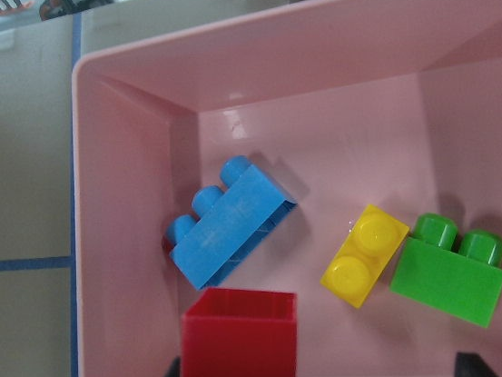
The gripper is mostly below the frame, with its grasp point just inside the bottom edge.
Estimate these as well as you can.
In its own frame, the gripper should go toward the red block by 2.7 cm to the left and 2.2 cm up.
The camera's distance to the red block comes out to 11.8 cm.
